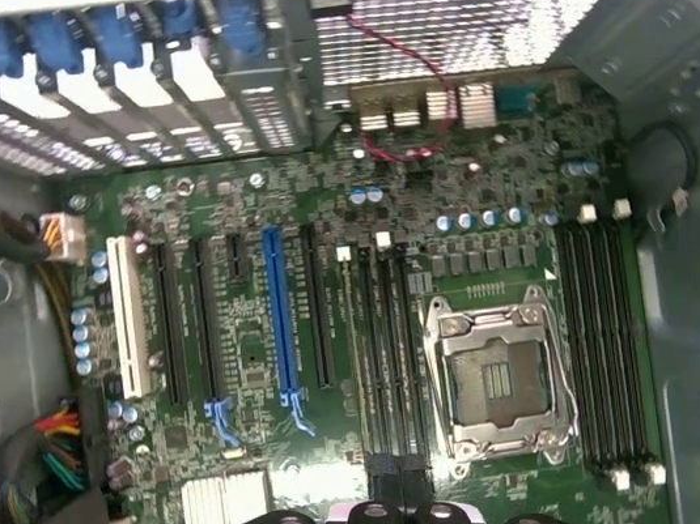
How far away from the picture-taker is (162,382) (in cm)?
28.8

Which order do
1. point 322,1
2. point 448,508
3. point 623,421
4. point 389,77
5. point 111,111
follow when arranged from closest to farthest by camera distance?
point 448,508 → point 322,1 → point 111,111 → point 389,77 → point 623,421

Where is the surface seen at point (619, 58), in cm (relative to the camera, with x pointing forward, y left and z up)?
(22.3, -11.9, 9.0)

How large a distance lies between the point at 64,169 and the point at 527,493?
12.20 inches

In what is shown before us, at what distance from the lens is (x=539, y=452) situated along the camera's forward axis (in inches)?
11.20

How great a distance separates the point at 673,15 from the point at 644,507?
0.26 meters

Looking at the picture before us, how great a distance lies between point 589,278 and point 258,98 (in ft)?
0.67

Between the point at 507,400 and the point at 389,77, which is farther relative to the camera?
the point at 507,400

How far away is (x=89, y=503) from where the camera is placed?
0.814 ft

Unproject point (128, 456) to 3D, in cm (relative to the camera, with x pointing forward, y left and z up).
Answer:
(28.6, 12.3, -10.9)

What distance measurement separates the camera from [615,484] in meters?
0.27

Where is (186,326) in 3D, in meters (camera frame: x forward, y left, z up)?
(0.291, 0.091, -0.036)

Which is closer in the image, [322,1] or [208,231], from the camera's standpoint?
[322,1]

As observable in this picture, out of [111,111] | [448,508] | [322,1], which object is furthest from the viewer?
[111,111]

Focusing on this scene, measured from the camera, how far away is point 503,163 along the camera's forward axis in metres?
0.30

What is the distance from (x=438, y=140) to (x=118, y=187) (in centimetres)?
18.4

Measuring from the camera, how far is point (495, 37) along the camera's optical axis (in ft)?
0.74

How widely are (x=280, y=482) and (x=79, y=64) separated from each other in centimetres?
22.4

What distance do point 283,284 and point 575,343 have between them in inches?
6.60

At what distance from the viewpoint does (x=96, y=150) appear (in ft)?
0.84

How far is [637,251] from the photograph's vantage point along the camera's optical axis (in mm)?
293

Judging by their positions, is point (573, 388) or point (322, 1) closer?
point (322, 1)

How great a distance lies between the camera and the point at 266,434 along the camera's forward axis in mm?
287
